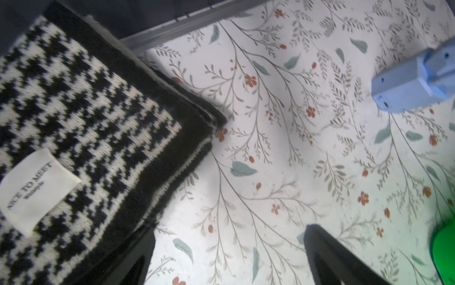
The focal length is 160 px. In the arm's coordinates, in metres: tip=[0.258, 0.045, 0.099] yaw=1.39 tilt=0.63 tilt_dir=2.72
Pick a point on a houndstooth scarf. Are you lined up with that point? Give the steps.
Houndstooth scarf: pixel (73, 111)
Going straight down, the gripper lands at: (214, 199)
Gap right in the image ~ -0.119 m
Gap up in the image ~ 0.079 m
Image right, in the arm's axes = (cos(yaw), sin(yaw)) = (cos(1.39), sin(1.39)) = (0.180, 0.984)
Image up, in the arm's axes = (-sin(yaw), cos(yaw)) = (-0.984, 0.180)
Move = gap right * image right + gap up * image up = -0.119 * (0.180, 0.984) + 0.079 * (-0.984, 0.180) = (-0.099, -0.103) m
Goal = tip + move = (0.258, 0.045) + (-0.099, -0.103) = (0.159, -0.058) m
Length of the move = sqrt((-0.099)**2 + (-0.103)**2) = 0.143 m
Lined up (within 0.02 m)? 0.143 >= 0.02, so no
